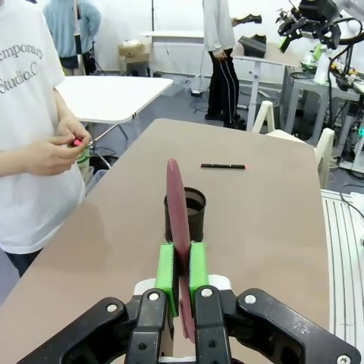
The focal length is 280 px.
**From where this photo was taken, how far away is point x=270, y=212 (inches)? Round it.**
It's 26in away.

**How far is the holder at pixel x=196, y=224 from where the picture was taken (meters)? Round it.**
The holder at pixel x=196, y=224 sits about 0.53m away.

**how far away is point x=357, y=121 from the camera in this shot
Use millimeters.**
Close to 2248mm.

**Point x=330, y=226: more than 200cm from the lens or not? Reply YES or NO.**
NO

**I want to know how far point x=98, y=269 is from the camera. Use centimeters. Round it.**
Close to 51cm.

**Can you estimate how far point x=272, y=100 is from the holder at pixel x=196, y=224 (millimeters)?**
About 3492mm.

